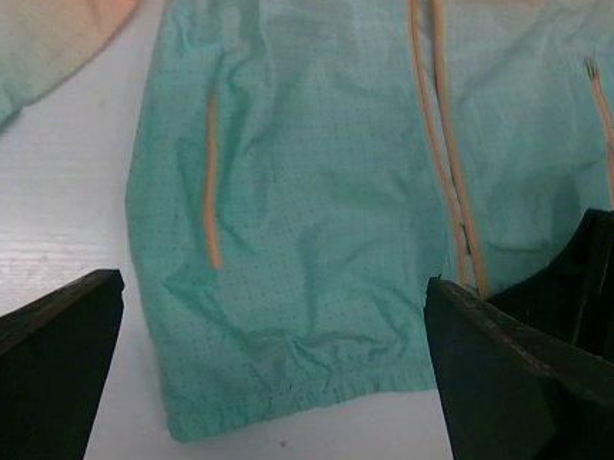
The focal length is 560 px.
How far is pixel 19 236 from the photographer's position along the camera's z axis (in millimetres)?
332

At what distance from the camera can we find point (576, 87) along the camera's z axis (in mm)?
498

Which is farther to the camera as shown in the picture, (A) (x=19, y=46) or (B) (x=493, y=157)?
(B) (x=493, y=157)

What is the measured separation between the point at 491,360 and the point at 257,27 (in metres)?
0.346

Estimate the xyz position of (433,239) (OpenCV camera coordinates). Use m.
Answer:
(0.099, 0.009, 0.412)

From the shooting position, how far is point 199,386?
32.7cm

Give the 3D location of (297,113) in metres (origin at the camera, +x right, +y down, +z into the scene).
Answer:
(-0.003, -0.083, 0.400)

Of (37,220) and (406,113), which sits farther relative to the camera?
(406,113)

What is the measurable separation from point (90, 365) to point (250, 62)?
30.1 centimetres

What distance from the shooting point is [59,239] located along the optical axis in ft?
1.112

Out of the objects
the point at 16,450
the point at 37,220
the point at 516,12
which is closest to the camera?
the point at 16,450

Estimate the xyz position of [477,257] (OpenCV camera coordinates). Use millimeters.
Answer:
(137, 23, 425)

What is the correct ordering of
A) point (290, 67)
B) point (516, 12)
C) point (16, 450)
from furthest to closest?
point (516, 12), point (290, 67), point (16, 450)

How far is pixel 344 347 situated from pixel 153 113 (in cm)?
20.2

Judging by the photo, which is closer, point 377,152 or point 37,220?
point 37,220

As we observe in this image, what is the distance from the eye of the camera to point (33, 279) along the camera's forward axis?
0.330 m

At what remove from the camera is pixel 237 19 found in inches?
15.26

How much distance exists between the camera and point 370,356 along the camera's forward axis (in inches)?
14.86

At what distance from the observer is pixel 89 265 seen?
0.341 m

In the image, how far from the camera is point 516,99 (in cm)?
47.2

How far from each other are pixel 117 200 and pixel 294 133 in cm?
13.2

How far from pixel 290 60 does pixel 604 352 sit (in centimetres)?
27.9

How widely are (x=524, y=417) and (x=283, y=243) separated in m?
0.292
